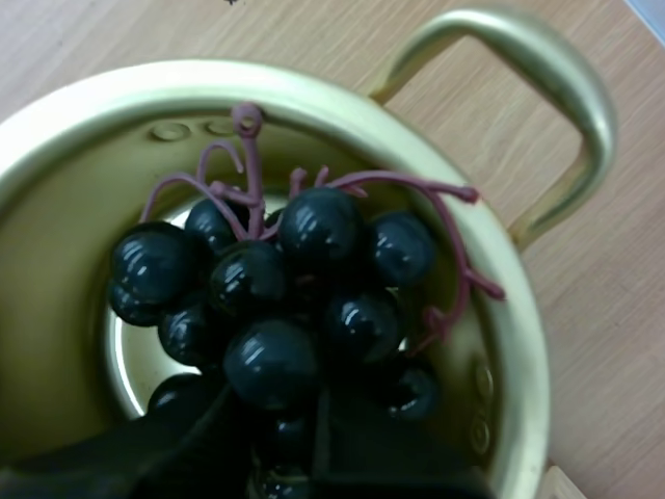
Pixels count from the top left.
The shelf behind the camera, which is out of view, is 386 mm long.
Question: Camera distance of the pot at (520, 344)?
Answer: 9.0 centimeters.

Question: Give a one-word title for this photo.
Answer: Grapes

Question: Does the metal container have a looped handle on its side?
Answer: Yes, a looped handle sticks out from its side.

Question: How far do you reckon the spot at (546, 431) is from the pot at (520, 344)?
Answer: ~2.0 centimeters

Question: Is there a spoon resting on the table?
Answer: No, there isn't.

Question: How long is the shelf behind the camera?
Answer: 386 mm

